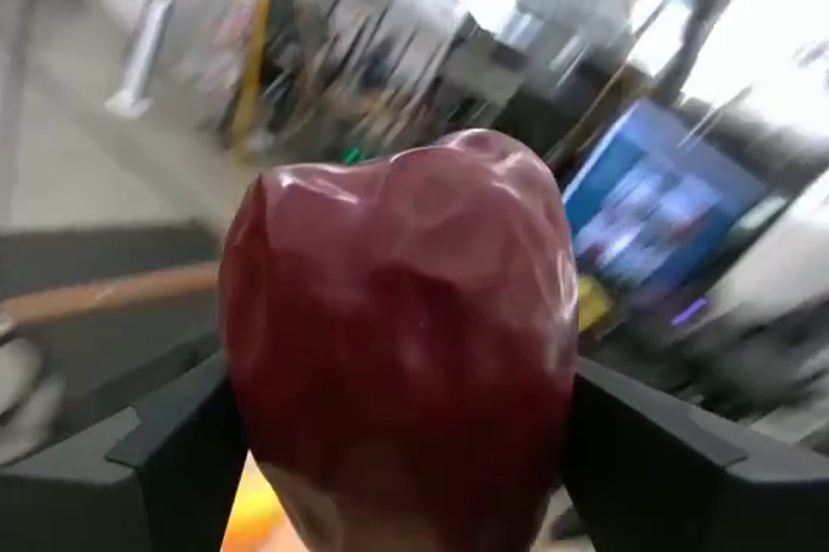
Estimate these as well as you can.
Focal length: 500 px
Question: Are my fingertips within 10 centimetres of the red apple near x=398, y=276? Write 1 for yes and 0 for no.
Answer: 1

